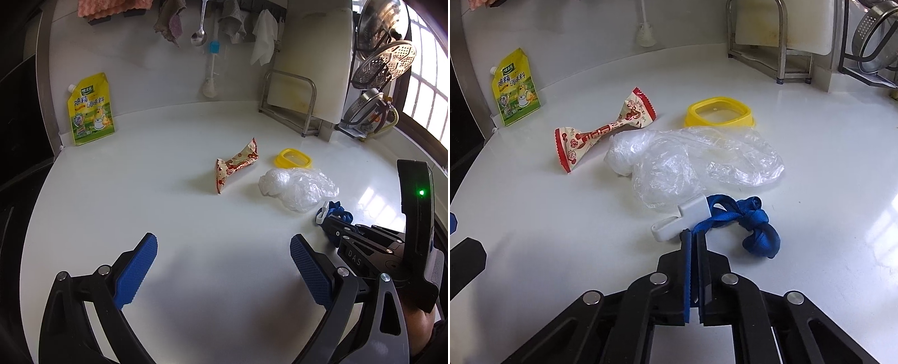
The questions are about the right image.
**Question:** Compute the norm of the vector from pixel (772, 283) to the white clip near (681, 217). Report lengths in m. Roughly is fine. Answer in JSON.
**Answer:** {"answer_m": 0.07}

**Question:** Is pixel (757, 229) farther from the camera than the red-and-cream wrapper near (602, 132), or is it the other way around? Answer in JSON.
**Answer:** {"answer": "red-and-cream wrapper near (602, 132)"}

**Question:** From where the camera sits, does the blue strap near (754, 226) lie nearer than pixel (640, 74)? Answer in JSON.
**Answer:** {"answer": true}

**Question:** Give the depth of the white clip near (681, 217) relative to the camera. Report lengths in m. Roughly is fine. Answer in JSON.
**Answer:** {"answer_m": 0.12}

